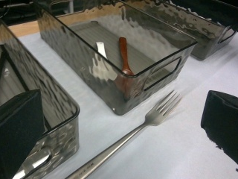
**Question:** Depth of the point at (108, 29) from the viewer? [millimeters] Number only.
**Answer:** 391

**Question:** Depth of the fork at (128, 136) from the viewer? [millimeters] Number only.
**Answer:** 209

**Question:** Depth of the point at (178, 30) from the viewer? [millimeters] Number only.
**Answer:** 271

**Question:** Depth of the point at (14, 58) from the viewer? [millimeters] Number only.
**Answer:** 249

**Question:** Depth of the point at (120, 117) from the viewer? [millimeters] Number only.
**Answer:** 228

